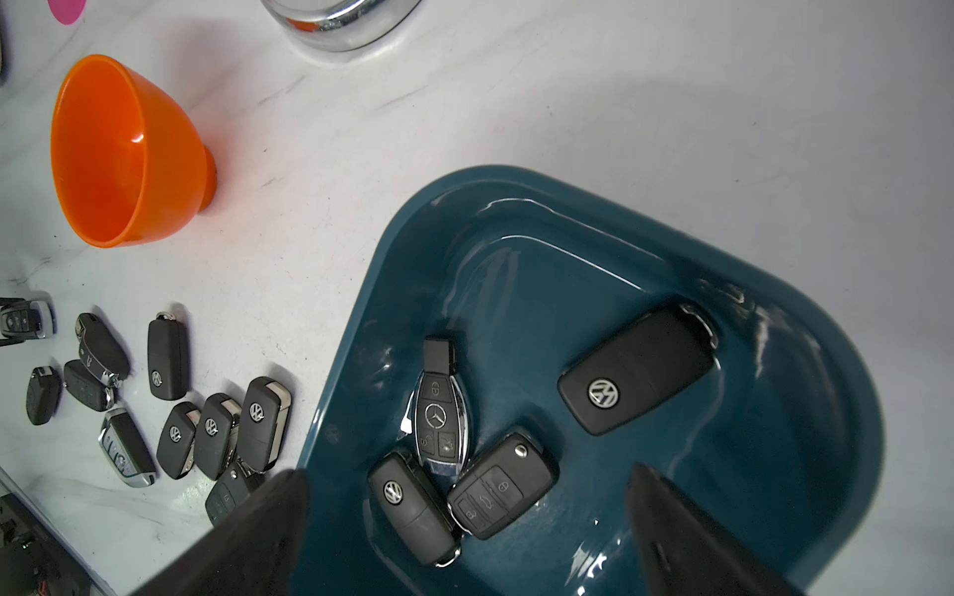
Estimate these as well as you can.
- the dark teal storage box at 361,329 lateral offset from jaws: left by 2 inches
